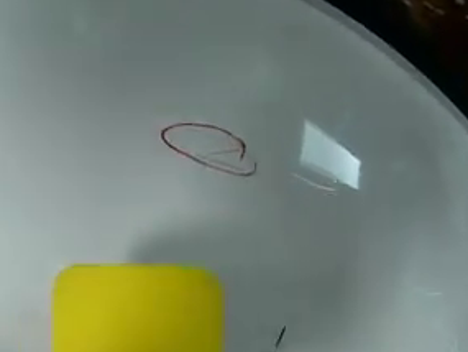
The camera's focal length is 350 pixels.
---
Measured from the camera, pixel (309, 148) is 20.8 cm away.
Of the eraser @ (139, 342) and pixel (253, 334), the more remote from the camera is pixel (253, 334).
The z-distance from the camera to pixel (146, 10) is 18.8 cm.
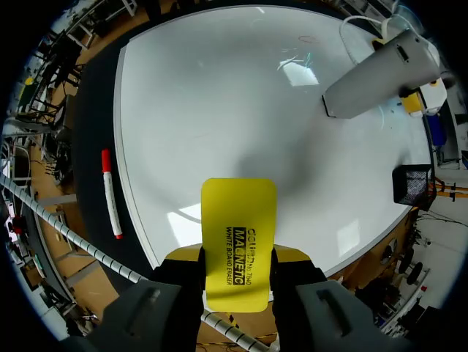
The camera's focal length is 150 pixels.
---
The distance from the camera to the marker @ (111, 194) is 18.1 cm.
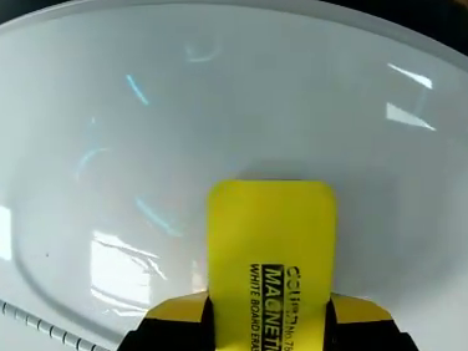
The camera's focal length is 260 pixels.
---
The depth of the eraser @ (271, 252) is 8.8 cm.
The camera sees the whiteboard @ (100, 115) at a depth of 13.2 cm.
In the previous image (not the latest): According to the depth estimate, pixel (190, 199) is 18.7 cm from the camera.
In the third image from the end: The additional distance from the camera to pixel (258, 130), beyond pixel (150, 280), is 11.2 cm.
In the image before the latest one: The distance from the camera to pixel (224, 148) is 18.7 cm.
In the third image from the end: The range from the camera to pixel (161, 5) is 19.2 cm.
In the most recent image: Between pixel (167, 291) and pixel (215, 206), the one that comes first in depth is pixel (215, 206).
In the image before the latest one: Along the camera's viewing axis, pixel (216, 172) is 18.7 cm out.
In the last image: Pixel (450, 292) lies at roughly 11.0 cm from the camera.
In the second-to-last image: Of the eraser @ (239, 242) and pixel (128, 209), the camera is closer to the eraser @ (239, 242).
